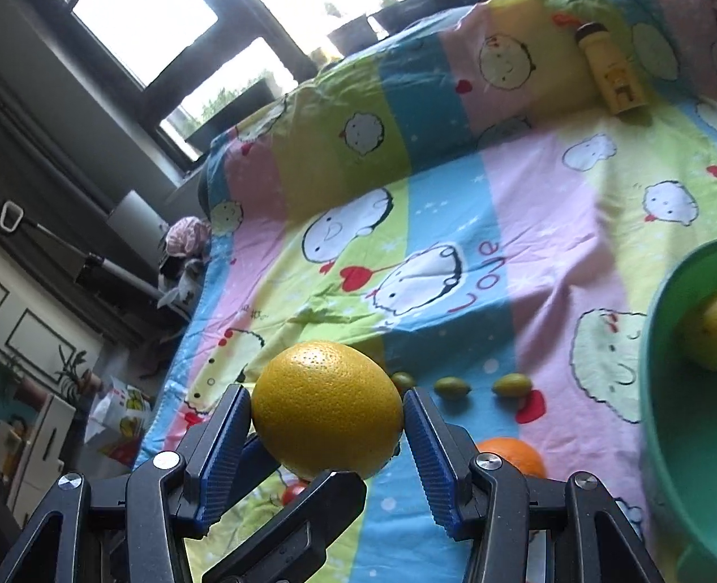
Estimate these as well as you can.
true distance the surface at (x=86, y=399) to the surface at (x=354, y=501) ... 94 in.
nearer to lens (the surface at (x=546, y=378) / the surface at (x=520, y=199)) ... The surface at (x=546, y=378).
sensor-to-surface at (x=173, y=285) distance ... 31 in.
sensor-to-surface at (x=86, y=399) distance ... 65 in.
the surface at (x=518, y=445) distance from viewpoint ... 7 in.
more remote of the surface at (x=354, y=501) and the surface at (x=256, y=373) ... The surface at (x=256, y=373).
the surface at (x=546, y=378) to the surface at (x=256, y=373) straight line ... 12 in.
